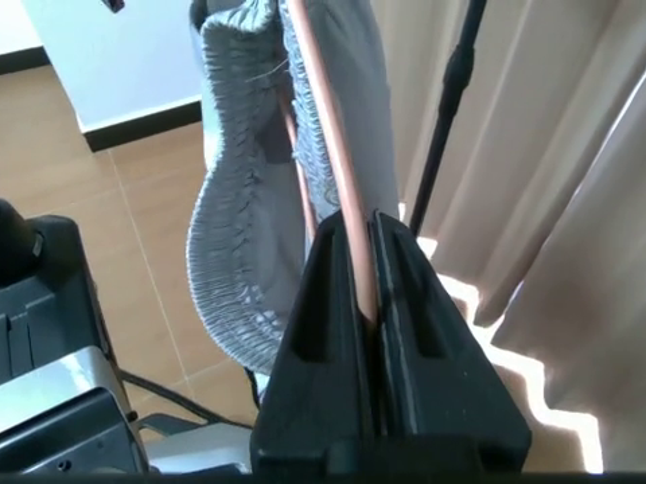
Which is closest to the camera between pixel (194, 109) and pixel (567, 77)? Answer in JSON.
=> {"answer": "pixel (567, 77)"}
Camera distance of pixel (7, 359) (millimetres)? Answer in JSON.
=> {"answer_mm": 422}
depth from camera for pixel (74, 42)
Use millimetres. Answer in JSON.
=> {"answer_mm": 1440}
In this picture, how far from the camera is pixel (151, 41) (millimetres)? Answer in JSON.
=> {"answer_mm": 1530}
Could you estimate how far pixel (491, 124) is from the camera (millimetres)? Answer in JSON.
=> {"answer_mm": 740}
